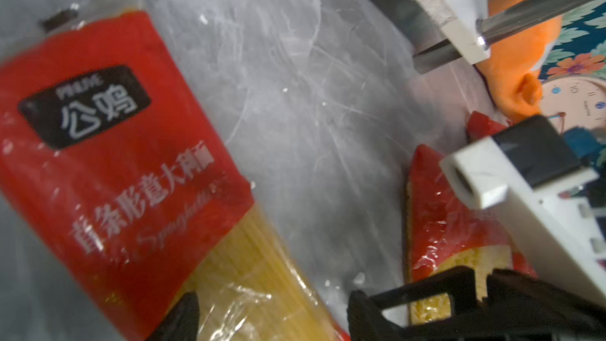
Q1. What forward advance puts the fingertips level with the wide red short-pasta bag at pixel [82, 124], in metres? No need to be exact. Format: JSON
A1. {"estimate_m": 0.03}

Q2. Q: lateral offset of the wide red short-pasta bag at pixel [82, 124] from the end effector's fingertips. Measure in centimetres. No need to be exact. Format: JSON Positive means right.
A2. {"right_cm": -7}

